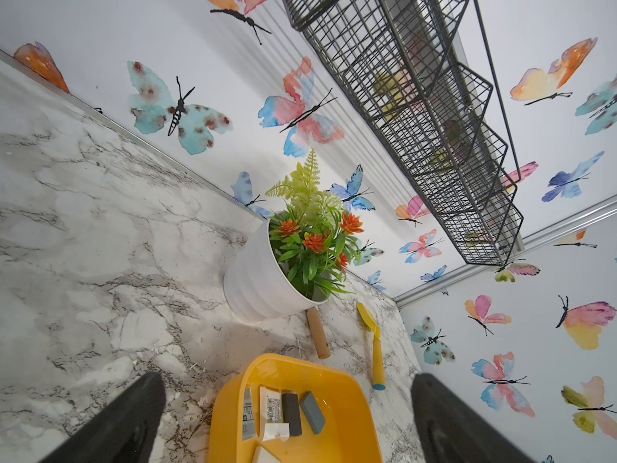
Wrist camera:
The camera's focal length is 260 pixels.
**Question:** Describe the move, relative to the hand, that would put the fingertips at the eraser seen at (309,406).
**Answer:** right by 1.3 in, down by 10.7 in, forward by 6.3 in

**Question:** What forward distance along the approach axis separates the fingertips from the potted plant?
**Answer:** ~8.1 in

